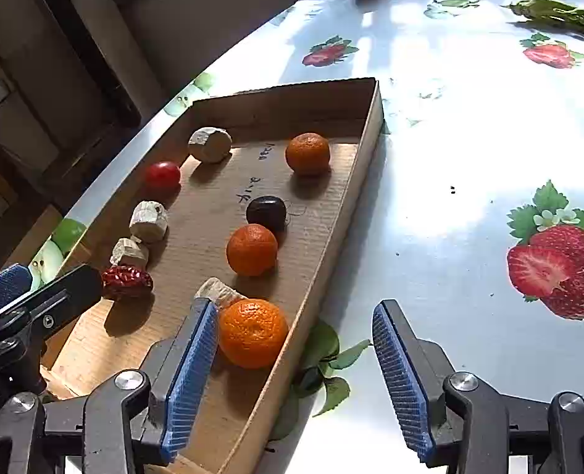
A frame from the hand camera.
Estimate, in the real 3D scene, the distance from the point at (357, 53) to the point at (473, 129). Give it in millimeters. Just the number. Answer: 208
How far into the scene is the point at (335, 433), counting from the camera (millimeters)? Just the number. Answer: 160
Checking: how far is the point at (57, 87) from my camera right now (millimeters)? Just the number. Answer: 1535
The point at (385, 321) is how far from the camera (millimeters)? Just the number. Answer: 107
